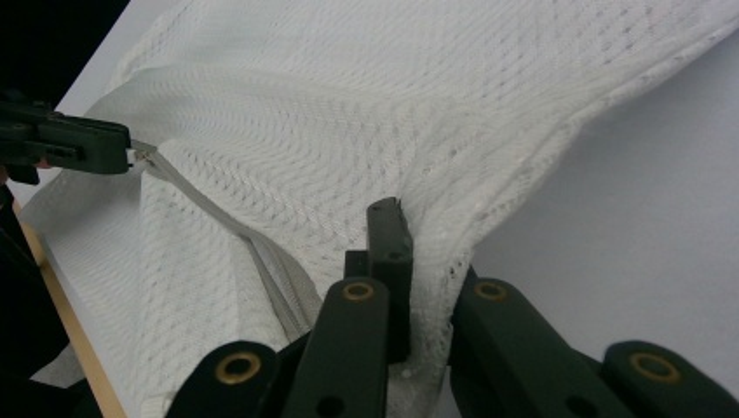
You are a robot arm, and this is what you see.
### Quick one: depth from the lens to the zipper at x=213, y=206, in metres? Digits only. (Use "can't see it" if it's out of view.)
0.200

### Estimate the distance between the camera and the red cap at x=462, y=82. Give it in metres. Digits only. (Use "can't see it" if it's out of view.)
can't see it

